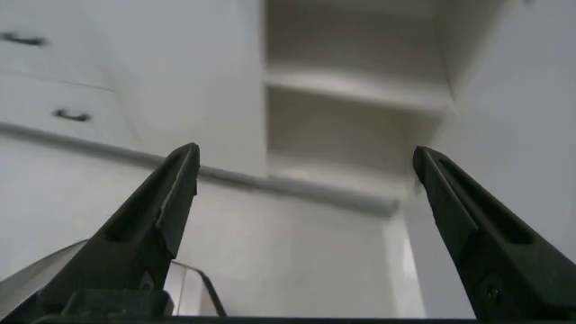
Give the depth of the surface at 58,39 relative to the camera. Answer in centimeters.
It's 68.5 centimeters away.
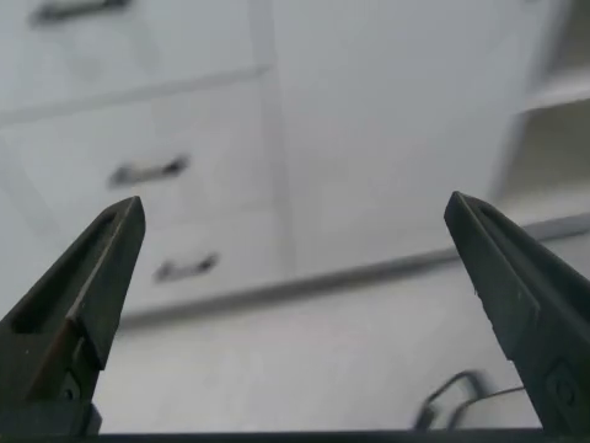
Give the depth of the surface at 424,259 relative to the camera. Answer in centimeters.
It's 98.4 centimeters away.
